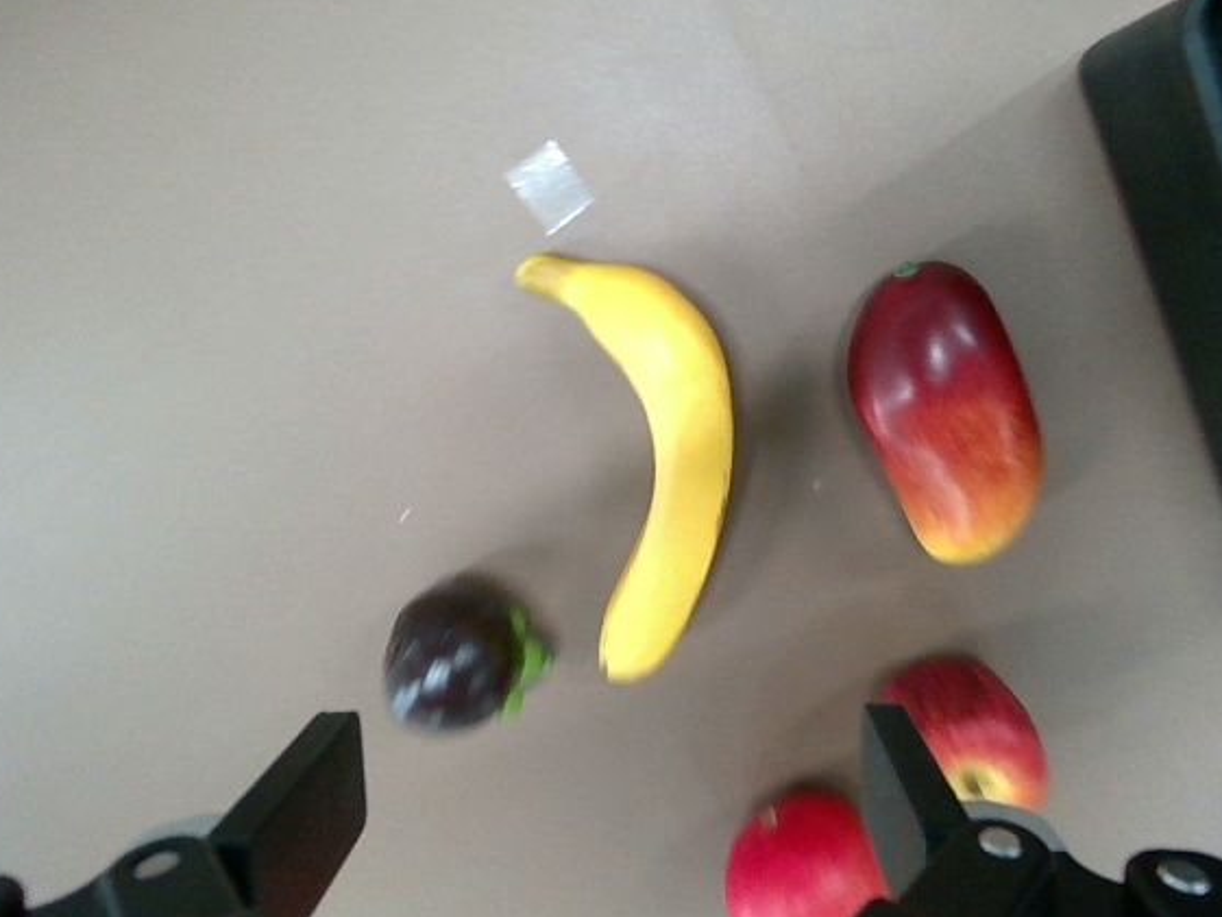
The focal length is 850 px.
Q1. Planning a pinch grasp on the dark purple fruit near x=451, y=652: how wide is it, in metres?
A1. 0.070 metres

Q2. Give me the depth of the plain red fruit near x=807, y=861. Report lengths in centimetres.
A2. 36.9 centimetres

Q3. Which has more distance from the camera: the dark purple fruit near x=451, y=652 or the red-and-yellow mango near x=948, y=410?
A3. the dark purple fruit

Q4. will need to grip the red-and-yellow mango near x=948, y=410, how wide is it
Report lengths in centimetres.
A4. 6.1 centimetres

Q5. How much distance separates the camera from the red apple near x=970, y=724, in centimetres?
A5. 33.9 centimetres

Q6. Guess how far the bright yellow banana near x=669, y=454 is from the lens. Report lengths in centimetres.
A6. 34.0 centimetres

